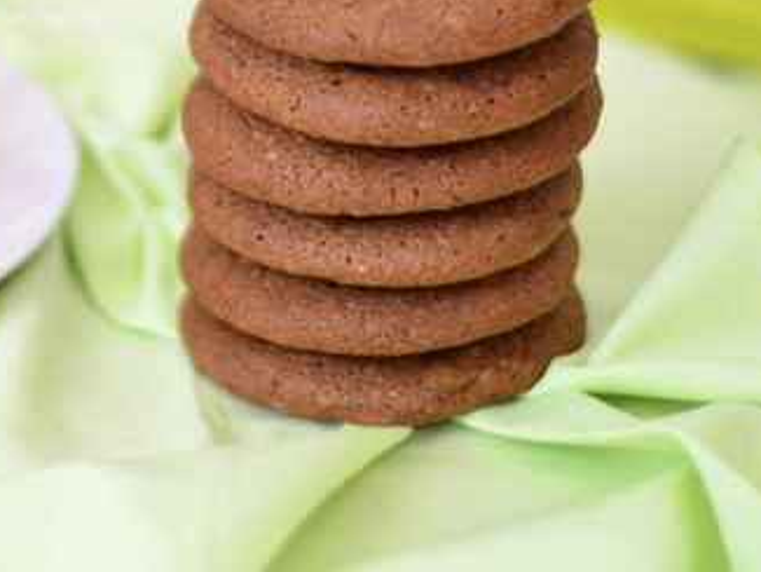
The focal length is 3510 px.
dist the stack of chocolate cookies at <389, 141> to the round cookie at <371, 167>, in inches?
0.3 inches
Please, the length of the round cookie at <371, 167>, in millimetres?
63 millimetres
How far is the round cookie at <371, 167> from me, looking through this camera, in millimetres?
574 millimetres
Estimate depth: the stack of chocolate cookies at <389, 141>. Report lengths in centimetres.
56.7 centimetres
